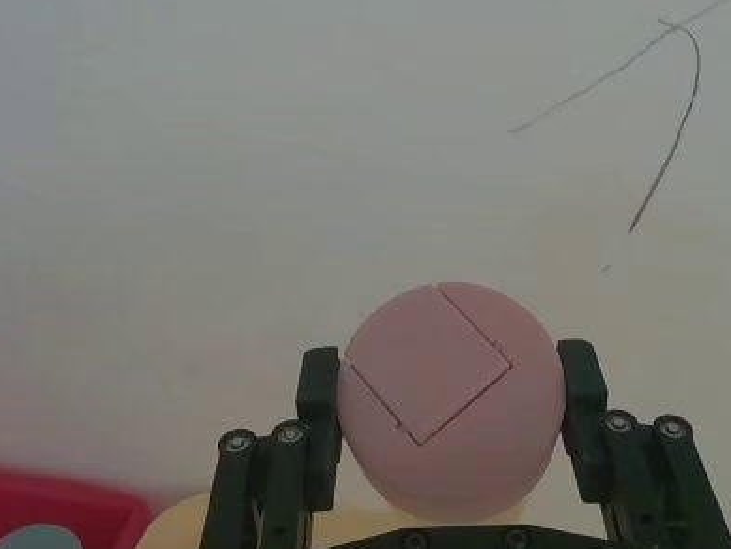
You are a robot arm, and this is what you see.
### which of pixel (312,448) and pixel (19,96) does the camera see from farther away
pixel (19,96)

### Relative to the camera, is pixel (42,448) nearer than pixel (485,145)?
no

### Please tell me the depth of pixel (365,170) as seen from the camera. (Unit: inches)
15.6

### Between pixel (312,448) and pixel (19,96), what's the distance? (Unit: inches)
12.6

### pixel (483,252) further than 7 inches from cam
yes

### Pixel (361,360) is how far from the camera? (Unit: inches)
6.6

